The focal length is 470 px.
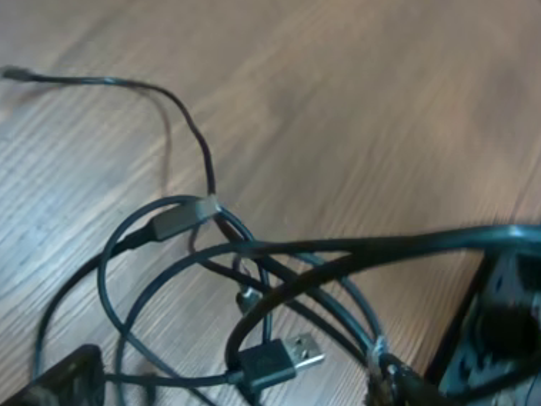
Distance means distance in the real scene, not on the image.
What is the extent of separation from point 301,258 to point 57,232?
0.226 m

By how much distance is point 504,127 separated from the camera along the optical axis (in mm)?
663

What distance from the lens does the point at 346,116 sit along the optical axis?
53.2cm

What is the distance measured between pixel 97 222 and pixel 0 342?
11.5cm

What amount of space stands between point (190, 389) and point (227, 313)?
7.1 centimetres

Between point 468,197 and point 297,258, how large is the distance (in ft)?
0.880

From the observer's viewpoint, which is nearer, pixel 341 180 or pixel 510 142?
pixel 341 180

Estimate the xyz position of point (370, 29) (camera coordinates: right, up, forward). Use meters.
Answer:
(0.123, 0.214, 0.583)

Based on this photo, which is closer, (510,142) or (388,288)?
(388,288)

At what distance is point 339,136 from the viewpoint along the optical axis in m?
0.520

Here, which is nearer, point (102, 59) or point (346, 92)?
point (102, 59)

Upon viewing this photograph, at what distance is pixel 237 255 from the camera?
425 mm

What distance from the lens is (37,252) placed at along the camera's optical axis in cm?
35.3

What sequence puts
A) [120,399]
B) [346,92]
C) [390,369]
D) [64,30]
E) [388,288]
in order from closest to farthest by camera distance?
[390,369], [120,399], [64,30], [388,288], [346,92]

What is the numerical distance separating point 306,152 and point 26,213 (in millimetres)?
277

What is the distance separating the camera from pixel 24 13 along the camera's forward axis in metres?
0.389

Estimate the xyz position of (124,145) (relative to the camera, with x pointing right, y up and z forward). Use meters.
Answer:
(-0.129, 0.051, 0.404)

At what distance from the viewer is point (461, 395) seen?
0.478 m

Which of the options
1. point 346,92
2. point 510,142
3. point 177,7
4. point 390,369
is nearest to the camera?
point 390,369

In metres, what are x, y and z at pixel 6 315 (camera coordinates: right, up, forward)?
(-0.197, -0.084, 0.333)

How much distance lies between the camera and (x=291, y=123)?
19.47 inches

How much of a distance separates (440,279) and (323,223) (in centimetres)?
16.6

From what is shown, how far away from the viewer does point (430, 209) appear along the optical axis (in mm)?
561
